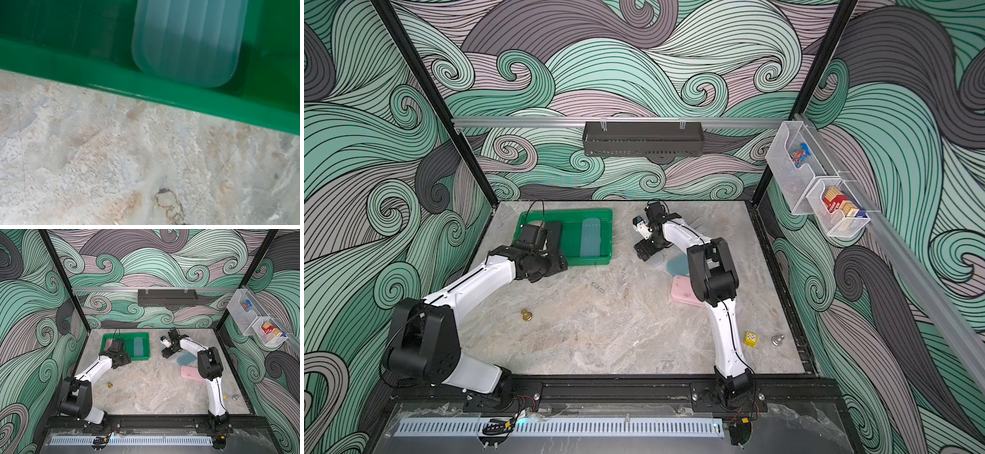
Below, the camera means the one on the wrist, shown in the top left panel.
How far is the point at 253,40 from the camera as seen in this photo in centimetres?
24.3

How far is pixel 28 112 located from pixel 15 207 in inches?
2.22

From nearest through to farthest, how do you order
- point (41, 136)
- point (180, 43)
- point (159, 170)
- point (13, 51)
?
1. point (13, 51)
2. point (41, 136)
3. point (180, 43)
4. point (159, 170)

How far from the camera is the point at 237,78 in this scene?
0.247 metres

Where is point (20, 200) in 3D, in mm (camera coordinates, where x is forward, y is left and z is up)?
(175, 81, -52)

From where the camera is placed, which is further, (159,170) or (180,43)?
(159,170)

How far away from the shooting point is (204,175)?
0.824 ft

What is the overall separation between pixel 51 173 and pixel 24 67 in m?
0.094

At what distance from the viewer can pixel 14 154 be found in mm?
168

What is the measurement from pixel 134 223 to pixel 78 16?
143mm

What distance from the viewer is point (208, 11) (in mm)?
217

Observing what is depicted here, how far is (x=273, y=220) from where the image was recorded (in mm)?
298

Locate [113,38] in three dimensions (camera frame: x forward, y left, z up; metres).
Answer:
(0.191, 0.025, 0.046)

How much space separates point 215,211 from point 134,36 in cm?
14.7

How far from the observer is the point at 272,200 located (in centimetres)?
29.4

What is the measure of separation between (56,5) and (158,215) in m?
0.159

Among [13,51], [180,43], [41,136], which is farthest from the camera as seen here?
[180,43]

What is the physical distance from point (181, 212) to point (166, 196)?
1.9cm

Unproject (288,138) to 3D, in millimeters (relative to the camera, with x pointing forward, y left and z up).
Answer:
(296, -108, -17)

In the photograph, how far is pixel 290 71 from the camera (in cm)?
22.1

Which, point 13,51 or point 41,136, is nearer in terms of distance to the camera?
point 13,51

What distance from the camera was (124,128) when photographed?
0.208 metres
